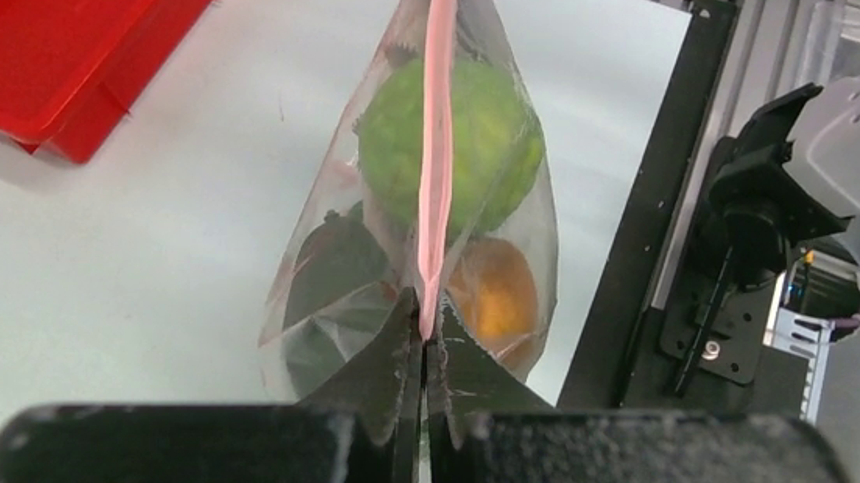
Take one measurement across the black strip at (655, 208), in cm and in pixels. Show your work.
True size ≈ 3.9 cm
Edges: (629, 199), (673, 214)
Apparent size = √((673 - 629)² + (214 - 199)²) = 46 px
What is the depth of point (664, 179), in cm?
52.0
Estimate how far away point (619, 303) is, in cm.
47.7
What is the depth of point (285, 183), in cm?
51.1
